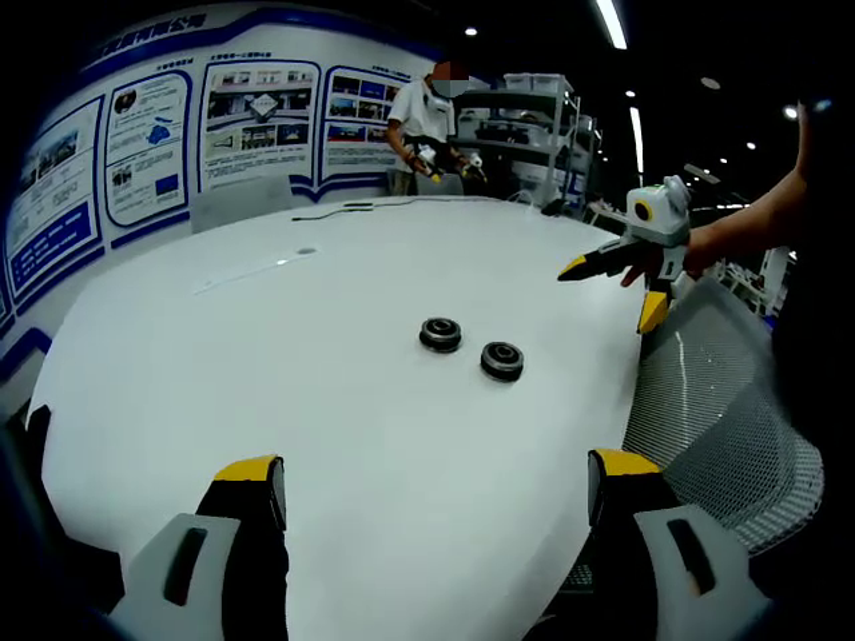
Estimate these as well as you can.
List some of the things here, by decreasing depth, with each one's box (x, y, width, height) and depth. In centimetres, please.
1. white wall poster: [321, 67, 82, 113], 183.7 cm
2. gray mesh chair: [415, 174, 49, 22], 163.3 cm
3. gray mesh chair: [190, 175, 105, 59], 83.6 cm
4. black round bearing: [419, 318, 43, 35], 28.8 cm
5. black round bearing: [481, 342, 43, 40], 26.0 cm

